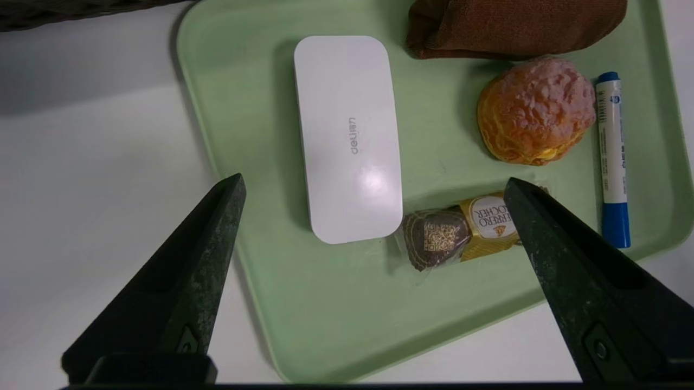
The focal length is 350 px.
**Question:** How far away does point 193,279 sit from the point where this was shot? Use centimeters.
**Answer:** 8.0

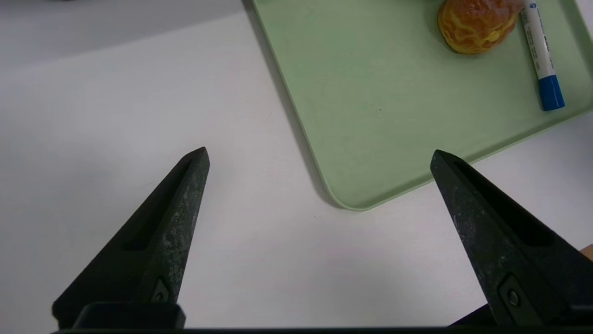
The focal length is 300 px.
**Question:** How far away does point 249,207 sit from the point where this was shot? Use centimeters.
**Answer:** 27.3

